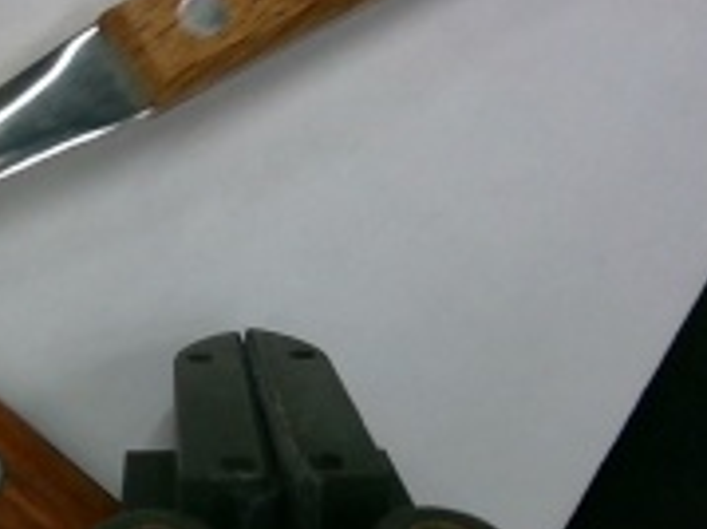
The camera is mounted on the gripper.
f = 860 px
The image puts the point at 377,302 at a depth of 121 millimeters.
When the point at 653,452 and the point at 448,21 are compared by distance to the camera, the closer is the point at 448,21.
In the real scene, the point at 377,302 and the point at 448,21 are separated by 44 millimeters, point to point.
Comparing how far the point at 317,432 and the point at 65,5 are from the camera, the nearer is the point at 317,432.
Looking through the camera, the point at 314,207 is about 120 millimeters away.
